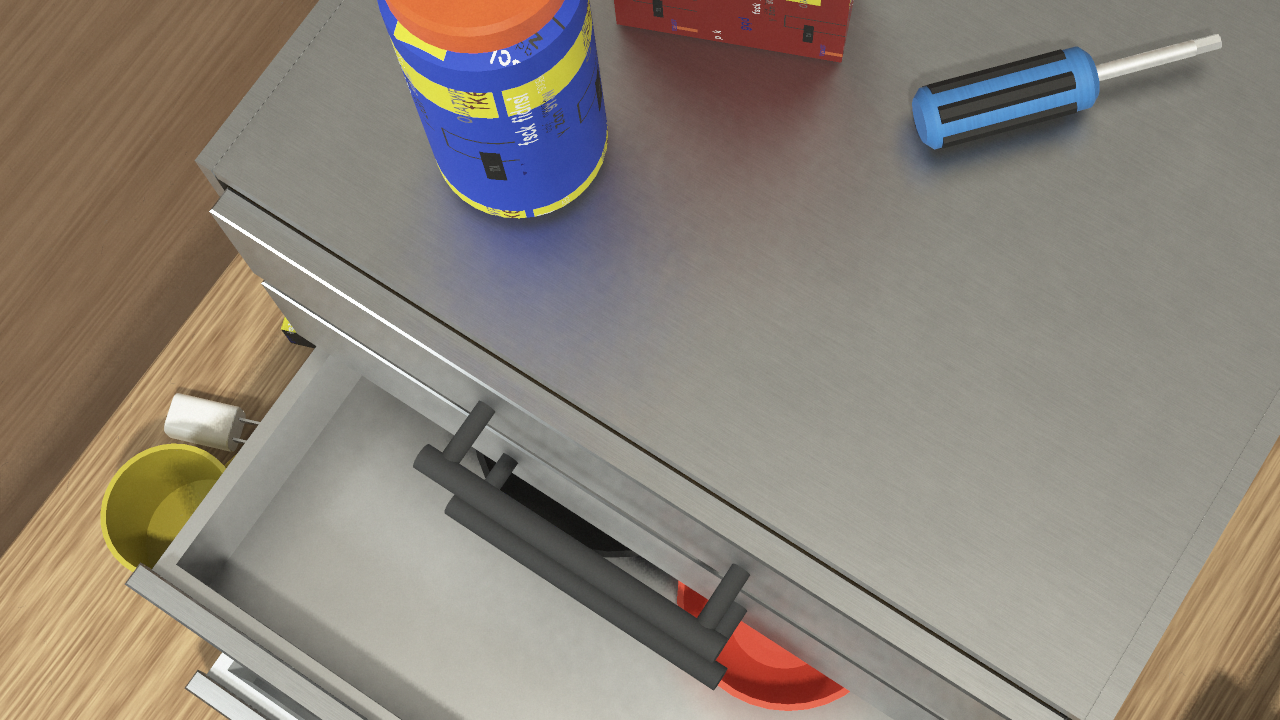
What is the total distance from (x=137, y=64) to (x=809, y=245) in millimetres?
1531

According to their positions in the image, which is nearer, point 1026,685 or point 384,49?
point 1026,685

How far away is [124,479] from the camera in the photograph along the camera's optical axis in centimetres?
102.6

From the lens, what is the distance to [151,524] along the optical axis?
1086 millimetres

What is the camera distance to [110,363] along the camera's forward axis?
1940mm

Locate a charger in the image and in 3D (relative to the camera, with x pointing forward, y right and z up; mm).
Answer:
[206, 422], at (1085, -257, -37)

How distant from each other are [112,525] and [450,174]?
455 millimetres

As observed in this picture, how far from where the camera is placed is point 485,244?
0.681m

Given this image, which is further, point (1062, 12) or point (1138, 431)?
point (1062, 12)

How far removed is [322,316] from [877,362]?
240 millimetres

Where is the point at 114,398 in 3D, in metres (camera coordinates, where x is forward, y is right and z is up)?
(1.929, -0.554, -0.041)

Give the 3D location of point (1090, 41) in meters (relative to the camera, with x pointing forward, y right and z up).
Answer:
(0.695, 0.171, 0.121)

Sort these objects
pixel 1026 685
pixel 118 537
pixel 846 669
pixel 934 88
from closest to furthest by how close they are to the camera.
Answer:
pixel 1026 685
pixel 934 88
pixel 846 669
pixel 118 537

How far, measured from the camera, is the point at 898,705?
744 millimetres

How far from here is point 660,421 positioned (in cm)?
65.8

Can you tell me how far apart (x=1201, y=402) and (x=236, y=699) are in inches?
21.78

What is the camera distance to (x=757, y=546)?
653 millimetres

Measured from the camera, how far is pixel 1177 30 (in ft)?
2.278
